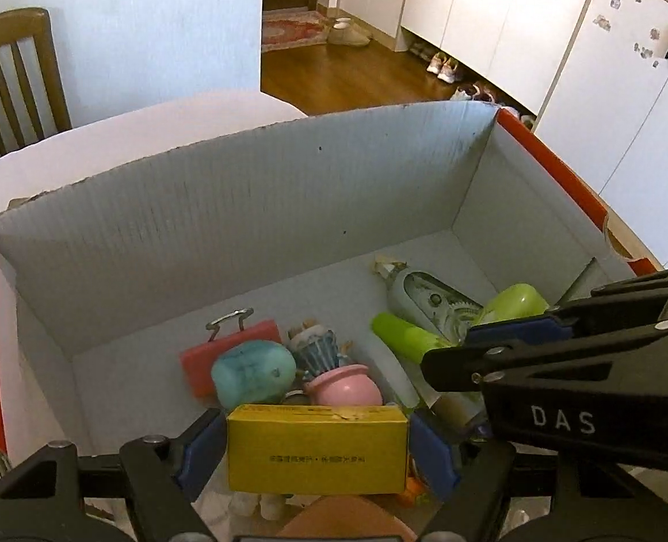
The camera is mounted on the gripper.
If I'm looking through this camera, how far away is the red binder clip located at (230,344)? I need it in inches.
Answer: 7.8 in
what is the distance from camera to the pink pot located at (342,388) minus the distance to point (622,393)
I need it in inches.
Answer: 4.7 in
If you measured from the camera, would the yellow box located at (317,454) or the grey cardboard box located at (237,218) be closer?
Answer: The yellow box
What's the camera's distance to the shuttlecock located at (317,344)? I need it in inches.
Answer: 8.3 in
